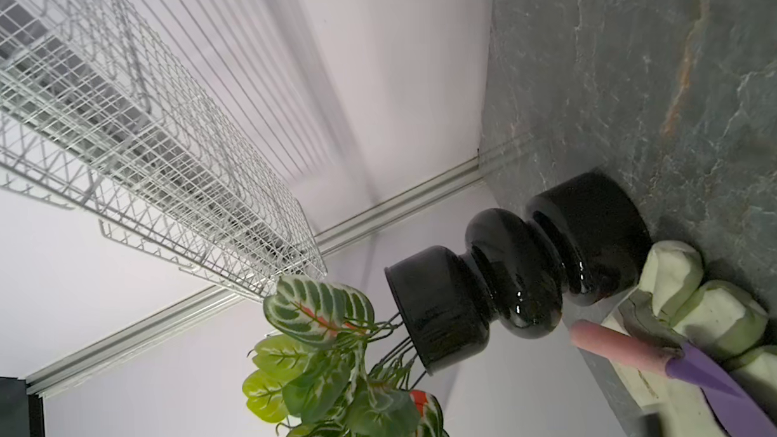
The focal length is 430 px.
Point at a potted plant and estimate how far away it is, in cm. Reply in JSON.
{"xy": [354, 407], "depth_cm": 28.9}
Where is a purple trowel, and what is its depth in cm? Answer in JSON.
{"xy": [685, 364], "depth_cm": 29.8}
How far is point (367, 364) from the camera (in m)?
0.354
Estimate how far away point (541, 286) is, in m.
0.313
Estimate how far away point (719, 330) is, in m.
0.247
